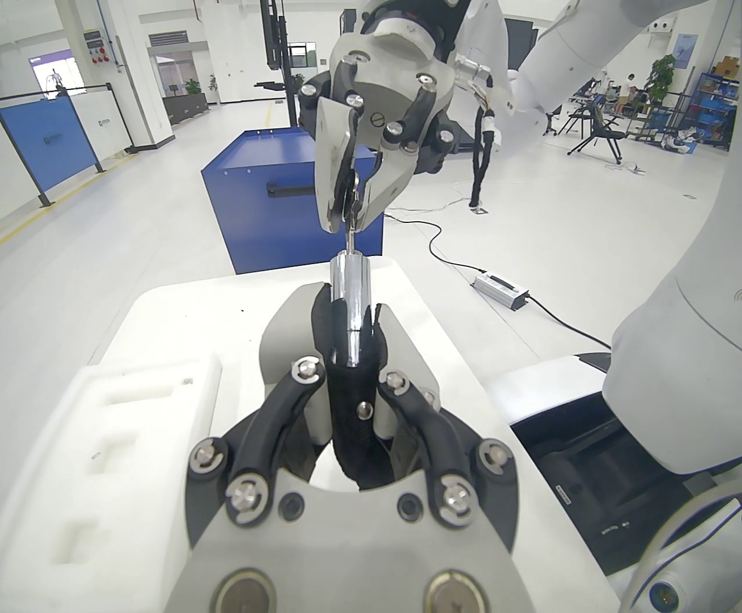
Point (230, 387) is zero millimetres above the work surface.
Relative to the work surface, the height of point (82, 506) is twenty-five millimetres.
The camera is three hundred forty-two millimetres above the work surface.
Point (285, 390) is two hundred sixty-seven millimetres above the work surface.
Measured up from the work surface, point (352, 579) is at two hundred seventy-seven millimetres.
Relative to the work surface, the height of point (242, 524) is two hundred seventy-eight millimetres.
